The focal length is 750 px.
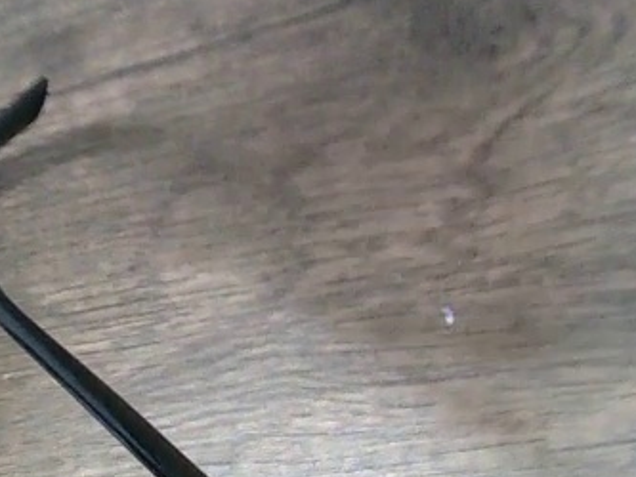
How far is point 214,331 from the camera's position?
0.132 m

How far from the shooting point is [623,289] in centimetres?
11.9

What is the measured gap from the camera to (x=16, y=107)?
133mm

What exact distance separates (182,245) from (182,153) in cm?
1.6

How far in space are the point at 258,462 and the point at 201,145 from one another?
5.8 cm

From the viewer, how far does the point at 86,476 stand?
141 mm

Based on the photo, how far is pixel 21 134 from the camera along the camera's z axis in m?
0.134

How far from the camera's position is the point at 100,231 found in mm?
133

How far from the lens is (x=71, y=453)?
0.462 ft

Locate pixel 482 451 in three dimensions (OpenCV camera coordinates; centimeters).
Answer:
(2.7, 3.6, 12.6)

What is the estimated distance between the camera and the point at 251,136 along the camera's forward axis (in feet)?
0.413

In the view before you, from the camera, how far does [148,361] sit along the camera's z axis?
5.32 inches

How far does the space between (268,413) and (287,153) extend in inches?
1.81

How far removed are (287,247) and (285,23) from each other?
0.037 metres

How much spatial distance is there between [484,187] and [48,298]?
81 mm

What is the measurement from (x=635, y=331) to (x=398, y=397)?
38 mm

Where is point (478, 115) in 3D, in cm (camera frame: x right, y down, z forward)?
(2.5, -1.9, 11.9)

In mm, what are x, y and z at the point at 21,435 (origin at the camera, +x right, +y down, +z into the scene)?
(-59, 39, 142)
